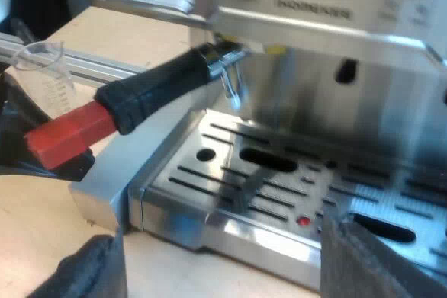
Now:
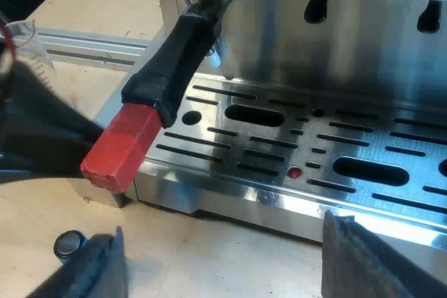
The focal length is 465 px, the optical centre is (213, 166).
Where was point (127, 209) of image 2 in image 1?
[130, 236]
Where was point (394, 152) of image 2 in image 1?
[404, 212]
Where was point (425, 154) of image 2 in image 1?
[433, 217]
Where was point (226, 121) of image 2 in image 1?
[240, 162]
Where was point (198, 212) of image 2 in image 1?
[203, 249]
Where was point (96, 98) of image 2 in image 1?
hidden
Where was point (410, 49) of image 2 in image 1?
[426, 114]
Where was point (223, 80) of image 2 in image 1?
[243, 123]
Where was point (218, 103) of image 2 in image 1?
[233, 143]
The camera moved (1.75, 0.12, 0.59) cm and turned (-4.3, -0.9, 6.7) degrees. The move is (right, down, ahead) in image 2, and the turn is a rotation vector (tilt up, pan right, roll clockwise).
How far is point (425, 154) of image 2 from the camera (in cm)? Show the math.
In image 1: (433, 217)
Lens distortion: small
With the camera's turn undone = (433, 217) rotated by (4.3, 0.9, -6.7) degrees = (444, 156)
Shift in x = 444 - 425 = 19 px
Pixels from centre = 444 - 213 = 231 px
Depth = (focal length · move right - pixels from centre · move ahead) / shift = (465 · 1.75 - 231 · 0.59) / 19 = (813.75 - 136.29) / 19 = 677.46 / 19 = 35.7 cm
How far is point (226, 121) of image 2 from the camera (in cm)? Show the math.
In image 1: (240, 162)
Lens distortion: small
With the camera's turn undone = (240, 162) rotated by (4.3, 0.9, -6.7) degrees = (245, 123)
Shift in x = 245 - 226 = 19 px
Pixels from centre = 245 - 213 = 32 px
Depth = (focal length · move right - pixels from centre · move ahead) / shift = (465 · 1.75 - 32 · 0.59) / 19 = (813.75 - 18.88) / 19 = 794.87 / 19 = 41.8 cm
